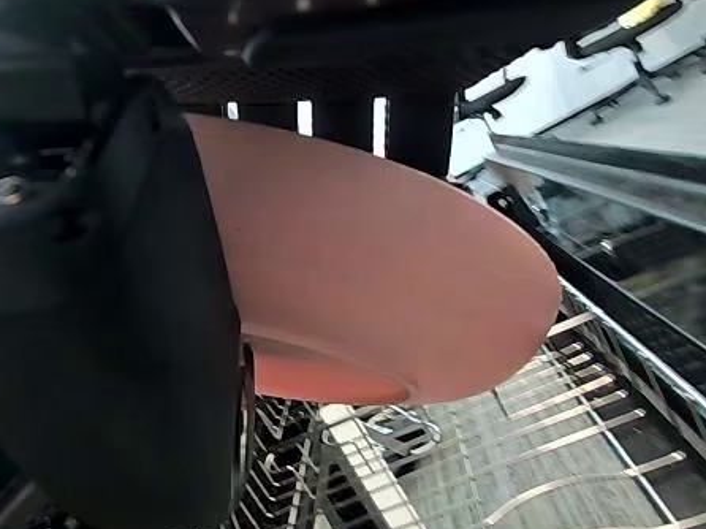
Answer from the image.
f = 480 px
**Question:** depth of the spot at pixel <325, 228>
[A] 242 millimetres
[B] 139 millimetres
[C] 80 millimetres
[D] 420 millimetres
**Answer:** [C] 80 millimetres

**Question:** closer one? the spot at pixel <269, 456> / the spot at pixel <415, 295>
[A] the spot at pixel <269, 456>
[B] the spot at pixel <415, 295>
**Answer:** [B] the spot at pixel <415, 295>

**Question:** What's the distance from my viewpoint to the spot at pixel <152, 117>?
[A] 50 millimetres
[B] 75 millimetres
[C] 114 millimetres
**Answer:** [A] 50 millimetres

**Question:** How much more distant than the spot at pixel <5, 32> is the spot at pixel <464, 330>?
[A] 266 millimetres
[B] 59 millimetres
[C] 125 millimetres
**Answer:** [B] 59 millimetres

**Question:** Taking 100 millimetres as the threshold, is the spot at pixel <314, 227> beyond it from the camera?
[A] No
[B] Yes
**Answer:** [A] No

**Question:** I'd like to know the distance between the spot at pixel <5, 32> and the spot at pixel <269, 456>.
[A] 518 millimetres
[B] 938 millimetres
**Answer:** [A] 518 millimetres

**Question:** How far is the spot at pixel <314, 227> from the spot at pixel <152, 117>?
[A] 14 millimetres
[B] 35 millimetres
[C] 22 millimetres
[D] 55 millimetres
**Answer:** [B] 35 millimetres

